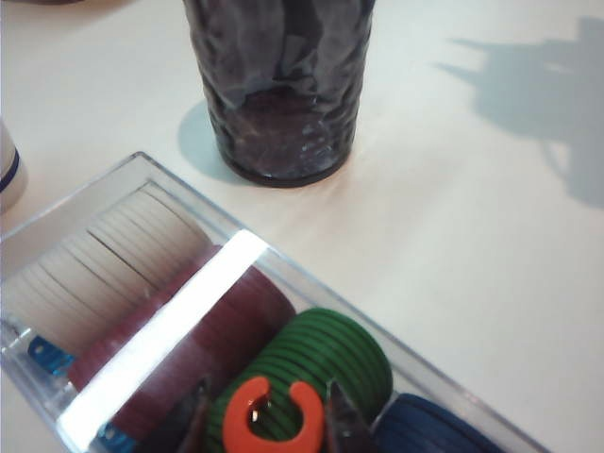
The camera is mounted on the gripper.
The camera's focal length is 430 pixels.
Query: State the distance between the gripper fingertips and the dark mug.
A. 2 inches
B. 5 inches
C. 9 inches
Result: B. 5 inches
